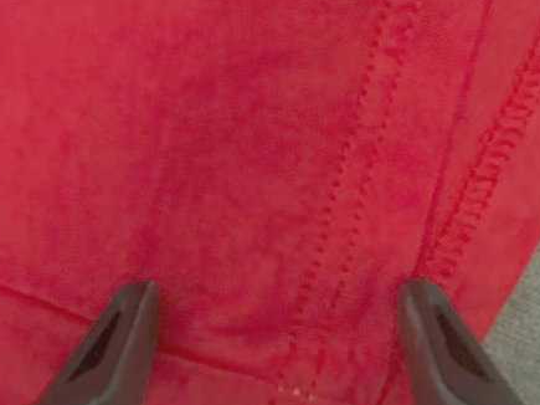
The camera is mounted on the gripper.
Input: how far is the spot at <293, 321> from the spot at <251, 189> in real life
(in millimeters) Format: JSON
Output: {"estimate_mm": 23}
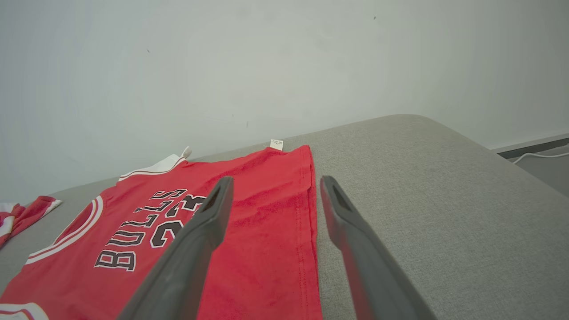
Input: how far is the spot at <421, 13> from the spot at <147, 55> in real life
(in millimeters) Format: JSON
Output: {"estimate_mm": 680}
